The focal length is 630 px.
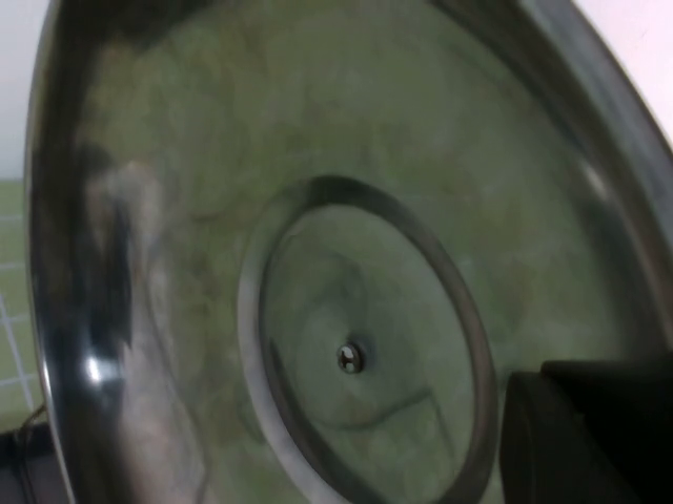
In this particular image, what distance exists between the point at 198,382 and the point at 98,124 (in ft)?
0.326

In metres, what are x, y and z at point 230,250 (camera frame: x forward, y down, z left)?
(0.228, -0.004, 0.037)

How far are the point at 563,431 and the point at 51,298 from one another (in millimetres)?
199

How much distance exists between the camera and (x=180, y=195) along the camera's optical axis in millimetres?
222

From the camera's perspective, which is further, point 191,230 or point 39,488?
point 39,488

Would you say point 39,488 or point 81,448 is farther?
point 39,488

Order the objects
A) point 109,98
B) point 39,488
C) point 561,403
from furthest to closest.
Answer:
1. point 39,488
2. point 109,98
3. point 561,403

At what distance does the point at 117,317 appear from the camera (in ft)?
0.793

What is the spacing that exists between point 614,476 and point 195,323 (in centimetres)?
18.3

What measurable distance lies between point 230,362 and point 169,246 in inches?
1.93

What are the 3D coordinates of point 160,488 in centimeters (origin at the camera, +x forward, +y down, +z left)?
(23.3, 8.3, 6.3)

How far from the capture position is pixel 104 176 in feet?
0.729

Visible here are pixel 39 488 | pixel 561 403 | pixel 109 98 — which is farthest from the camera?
pixel 39 488

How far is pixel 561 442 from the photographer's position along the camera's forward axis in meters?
0.086

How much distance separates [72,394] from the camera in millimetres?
237

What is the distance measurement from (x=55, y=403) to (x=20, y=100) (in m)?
0.272

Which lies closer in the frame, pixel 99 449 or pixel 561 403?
pixel 561 403

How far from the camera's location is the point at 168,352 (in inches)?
9.55

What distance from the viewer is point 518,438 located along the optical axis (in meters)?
0.099

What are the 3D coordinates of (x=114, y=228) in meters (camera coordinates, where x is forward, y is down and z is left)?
(0.231, -0.012, 0.079)

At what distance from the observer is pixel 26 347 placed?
390 mm

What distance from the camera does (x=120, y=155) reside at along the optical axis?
21.7cm
